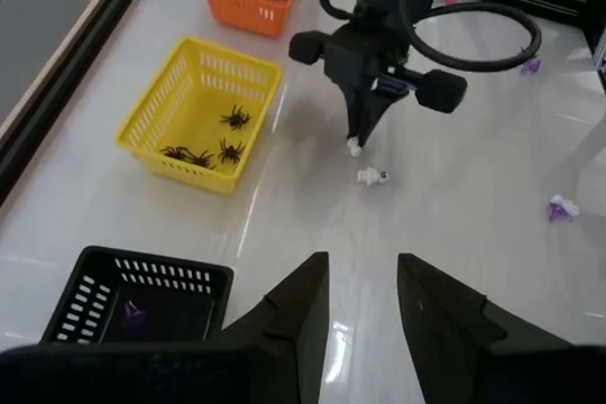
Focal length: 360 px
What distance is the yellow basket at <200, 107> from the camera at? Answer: Around 405mm.
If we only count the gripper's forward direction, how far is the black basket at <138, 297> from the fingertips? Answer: Looks like 162mm.
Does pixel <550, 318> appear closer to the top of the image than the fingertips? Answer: No.
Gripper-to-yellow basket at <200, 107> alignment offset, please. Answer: 159mm to the left and 21mm up, roughly.
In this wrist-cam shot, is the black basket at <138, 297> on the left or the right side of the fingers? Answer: Left, judging by the image.
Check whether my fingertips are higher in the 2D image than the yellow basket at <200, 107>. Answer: No.
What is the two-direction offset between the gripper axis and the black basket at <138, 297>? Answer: Shift 173mm to the left and 121mm down.
